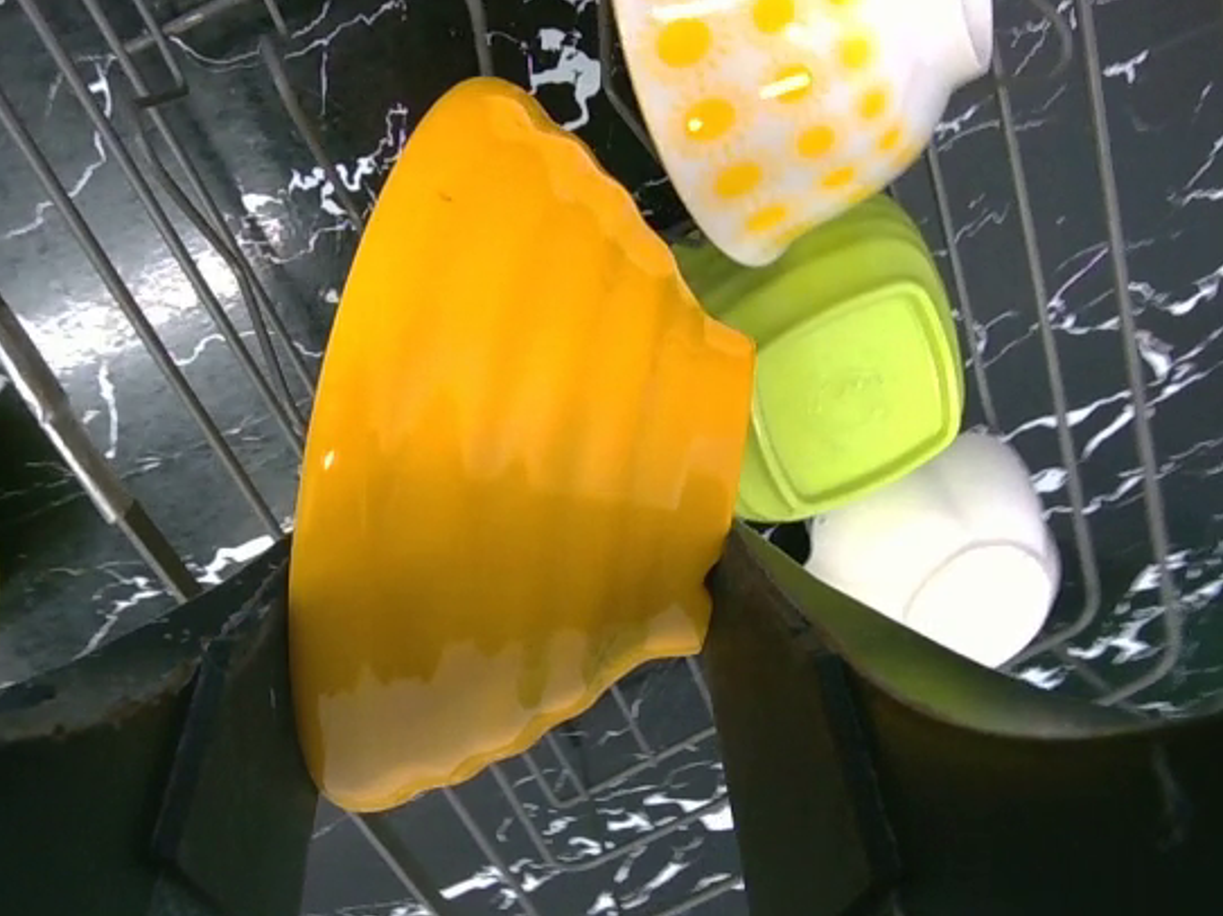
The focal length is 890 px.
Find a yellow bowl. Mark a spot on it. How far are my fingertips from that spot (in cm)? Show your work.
Where the fingertips would meet: at (521, 526), depth ~ 14.9 cm
Yellow bowl: at (526, 452), depth ~ 11.3 cm
Forward = object depth - fingertip depth = 11.3 - 14.9 = -3.6 cm
Right of the fingertips ~ 0.1 cm
Down from the fingertips ~ -1.4 cm
Total distance = sqrt(forward**2 + right**2 + down**2) = sqrt((-3.6)**2 + 0.1**2 + (-1.4)**2) = 3.9 cm
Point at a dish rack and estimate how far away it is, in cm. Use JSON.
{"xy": [141, 129], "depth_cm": 25.4}
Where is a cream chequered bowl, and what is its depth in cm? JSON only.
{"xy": [802, 1], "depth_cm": 16.8}
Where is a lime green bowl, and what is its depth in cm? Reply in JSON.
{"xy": [847, 321], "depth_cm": 24.0}
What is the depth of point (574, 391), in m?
0.116
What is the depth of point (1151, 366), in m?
0.351
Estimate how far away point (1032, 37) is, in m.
0.293
